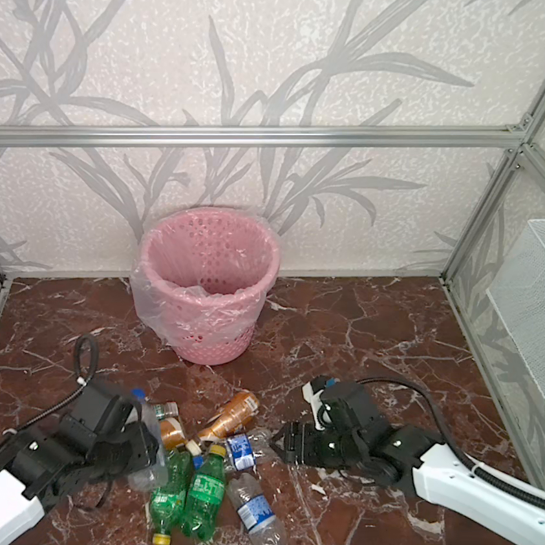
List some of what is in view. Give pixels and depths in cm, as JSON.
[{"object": "green Sprite bottle yellow cap", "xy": [207, 485], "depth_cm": 82.4}, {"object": "Nescafe brown bottle", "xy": [236, 414], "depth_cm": 92.9}, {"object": "clear plastic bin liner", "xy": [203, 277], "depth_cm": 111.8}]
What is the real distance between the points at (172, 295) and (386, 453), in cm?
43.5
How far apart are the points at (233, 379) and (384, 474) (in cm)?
47.0
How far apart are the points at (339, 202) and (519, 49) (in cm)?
42.2
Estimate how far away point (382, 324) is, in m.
1.151
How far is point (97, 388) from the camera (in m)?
0.573
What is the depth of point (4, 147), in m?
1.010
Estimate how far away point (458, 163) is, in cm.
104.9
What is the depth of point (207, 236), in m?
1.056
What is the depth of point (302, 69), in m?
0.900
